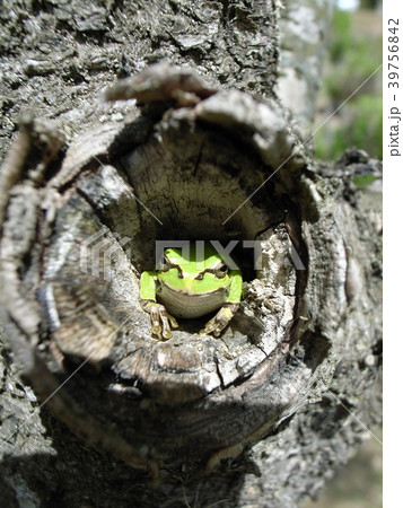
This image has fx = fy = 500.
<question>Can you estimate how wide the green tree frog actually is? In inches, please. Roughly is fine. Answer in JSON.</question>
<answer>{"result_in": 1}</answer>
